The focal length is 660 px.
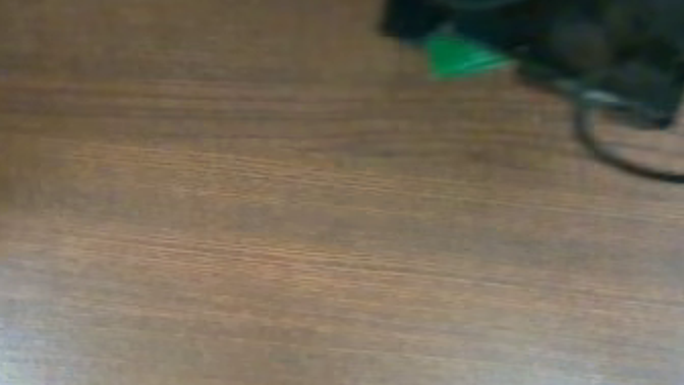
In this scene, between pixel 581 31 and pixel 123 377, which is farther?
pixel 123 377

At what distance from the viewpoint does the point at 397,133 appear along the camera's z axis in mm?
371

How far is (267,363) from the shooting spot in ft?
1.227

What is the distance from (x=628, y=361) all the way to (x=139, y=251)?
0.280m

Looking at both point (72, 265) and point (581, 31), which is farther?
point (72, 265)

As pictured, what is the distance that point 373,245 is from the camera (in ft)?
1.225

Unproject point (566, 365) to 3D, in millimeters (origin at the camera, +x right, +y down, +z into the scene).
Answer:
(124, 97, 380)

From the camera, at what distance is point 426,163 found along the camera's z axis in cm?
37.2

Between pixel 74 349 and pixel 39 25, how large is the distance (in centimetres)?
18.7

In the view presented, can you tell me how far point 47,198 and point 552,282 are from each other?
28.9cm

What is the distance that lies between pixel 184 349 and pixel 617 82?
26.0 centimetres

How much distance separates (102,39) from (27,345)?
0.183m

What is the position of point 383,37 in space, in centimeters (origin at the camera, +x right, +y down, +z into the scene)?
(2.1, -8.4, 36.8)

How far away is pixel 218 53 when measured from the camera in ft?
1.199

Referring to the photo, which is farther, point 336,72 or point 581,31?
point 336,72

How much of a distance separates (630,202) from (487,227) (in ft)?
0.254

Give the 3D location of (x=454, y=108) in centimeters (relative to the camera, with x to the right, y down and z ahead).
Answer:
(6.0, -4.5, 37.2)

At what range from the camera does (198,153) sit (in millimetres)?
367

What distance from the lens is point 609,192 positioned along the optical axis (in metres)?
0.377

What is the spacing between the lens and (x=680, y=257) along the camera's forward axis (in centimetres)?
38.0

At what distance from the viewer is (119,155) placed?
0.366 metres
